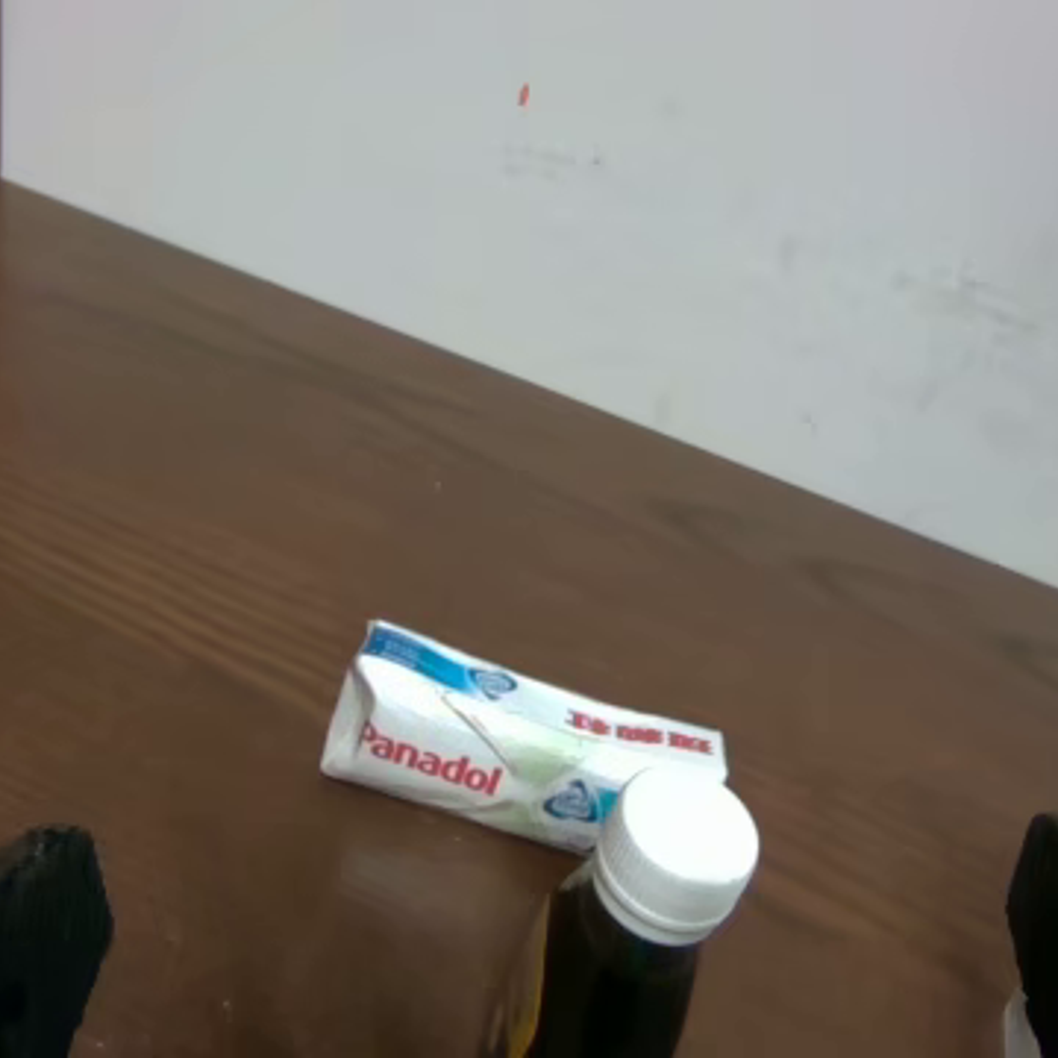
In reality, the white cap at column 677, row 853 is 1 inch wide.
